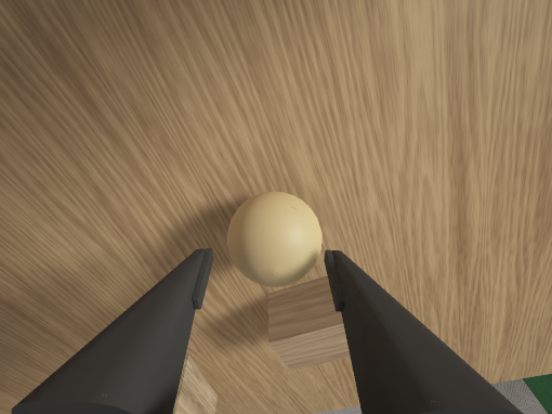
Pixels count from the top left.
Forward distance along the tool axis, fingertips to the surface at (334,166)?
Options: 1.5 inches | 2.7 inches
Answer: 1.5 inches
gripper to the block at pixel (306,325): go left or go right?
Options: left | right
Answer: right
Is the surface at (178,4) located at the right of the gripper, in this picture?
Options: No | Yes
Answer: No
Please estimate how far the block at pixel (306,325) lies ahead of the gripper tips along its pointing axis.
Answer: 0.3 inches
How much reach is still needed along the approach axis to get level with the surface at (549,290)?
Options: 1.6 inches | 0.7 inches
Answer: 1.6 inches
which way to nudge the arm for the surface at (549,290), left or right
Options: right | left
Answer: right
What forward advance puts the fingertips level with the surface at (178,4)?
Options: 2.2 inches | 1.4 inches
Answer: 1.4 inches
